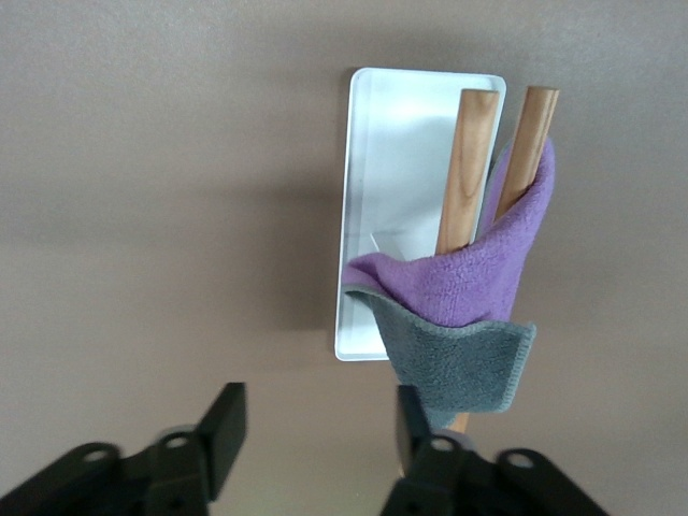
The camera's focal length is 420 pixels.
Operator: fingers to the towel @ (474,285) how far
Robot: 9.3 centimeters
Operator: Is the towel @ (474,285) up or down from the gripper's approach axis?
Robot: up
